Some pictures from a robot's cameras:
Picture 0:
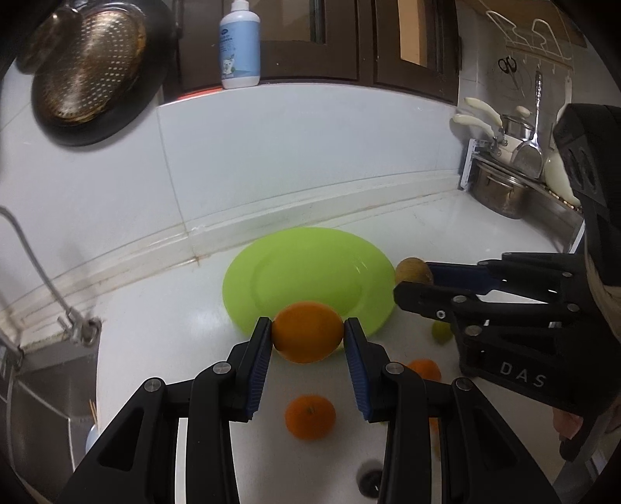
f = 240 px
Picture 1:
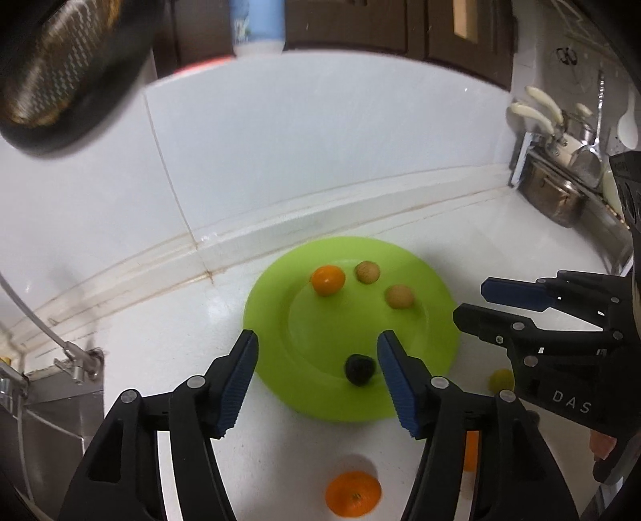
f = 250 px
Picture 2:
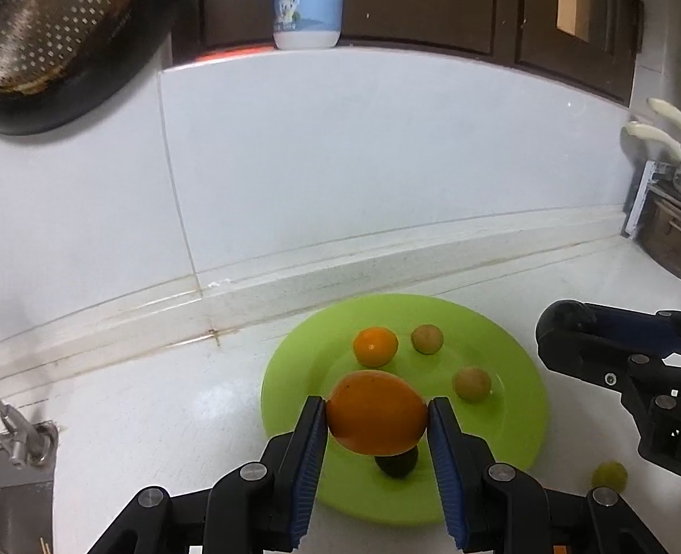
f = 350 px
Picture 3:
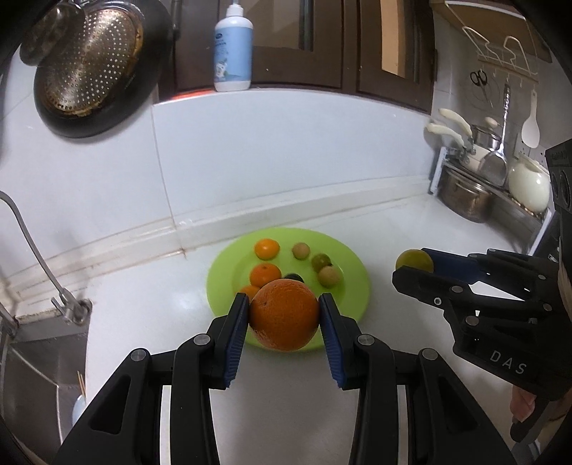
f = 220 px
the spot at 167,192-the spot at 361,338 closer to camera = spot at 361,338
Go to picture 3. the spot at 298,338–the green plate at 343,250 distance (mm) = 253
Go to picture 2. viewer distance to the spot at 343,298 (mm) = 372
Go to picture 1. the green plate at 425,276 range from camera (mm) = 266
